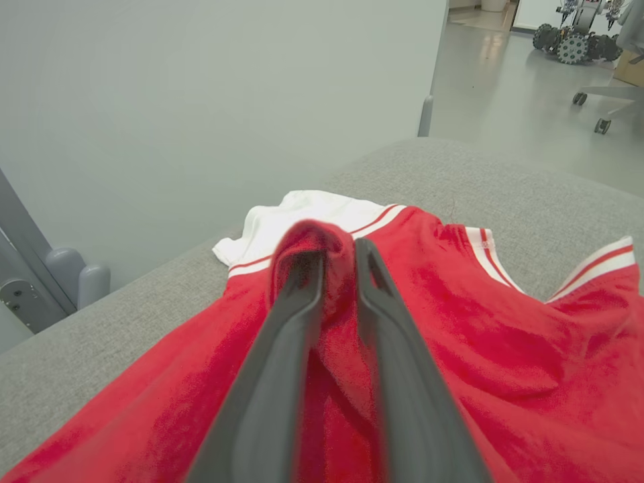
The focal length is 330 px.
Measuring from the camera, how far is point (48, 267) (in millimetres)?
397

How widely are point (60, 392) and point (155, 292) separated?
0.215 feet

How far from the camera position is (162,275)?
0.697 feet

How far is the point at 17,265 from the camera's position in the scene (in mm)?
370

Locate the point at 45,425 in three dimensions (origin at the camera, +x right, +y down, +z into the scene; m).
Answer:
(-0.118, 0.079, 0.138)

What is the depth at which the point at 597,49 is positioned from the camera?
226.2 centimetres

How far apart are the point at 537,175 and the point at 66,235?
21.25 inches

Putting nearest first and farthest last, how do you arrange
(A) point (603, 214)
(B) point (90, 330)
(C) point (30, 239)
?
(B) point (90, 330) → (A) point (603, 214) → (C) point (30, 239)

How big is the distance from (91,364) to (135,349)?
0.81 inches

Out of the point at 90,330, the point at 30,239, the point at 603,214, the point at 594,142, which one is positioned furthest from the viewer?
the point at 594,142

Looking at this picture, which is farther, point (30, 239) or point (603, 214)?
point (30, 239)

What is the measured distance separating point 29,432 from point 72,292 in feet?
1.170

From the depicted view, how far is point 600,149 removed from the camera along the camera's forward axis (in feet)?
4.470

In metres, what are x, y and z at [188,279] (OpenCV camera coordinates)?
(-0.085, 0.024, 0.210)

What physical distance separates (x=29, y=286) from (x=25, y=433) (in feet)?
1.099

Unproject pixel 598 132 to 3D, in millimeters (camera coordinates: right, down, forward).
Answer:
(1278, -503, 1436)

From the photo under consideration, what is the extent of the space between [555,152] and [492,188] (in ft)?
4.431

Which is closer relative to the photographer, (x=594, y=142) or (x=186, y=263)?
(x=186, y=263)

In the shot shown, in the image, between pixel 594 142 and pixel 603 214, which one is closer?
pixel 603 214

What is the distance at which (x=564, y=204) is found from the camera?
0.291 meters

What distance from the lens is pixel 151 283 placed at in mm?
206

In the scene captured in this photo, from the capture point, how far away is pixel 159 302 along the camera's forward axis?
7.58 inches

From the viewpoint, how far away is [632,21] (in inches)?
45.82
